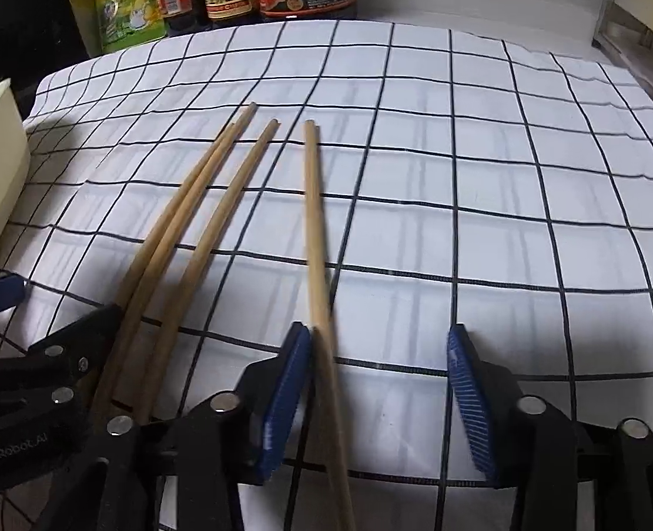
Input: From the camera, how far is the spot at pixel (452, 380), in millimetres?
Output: Approx. 110 millimetres
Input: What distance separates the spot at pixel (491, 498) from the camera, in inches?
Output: Approx. 3.5 inches
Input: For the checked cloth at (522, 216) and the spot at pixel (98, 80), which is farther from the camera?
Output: The spot at pixel (98, 80)
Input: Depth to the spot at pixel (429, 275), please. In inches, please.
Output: Approx. 5.5 inches
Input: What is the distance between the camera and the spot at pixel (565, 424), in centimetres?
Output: Approx. 6.2 centimetres
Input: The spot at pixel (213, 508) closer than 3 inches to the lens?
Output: Yes
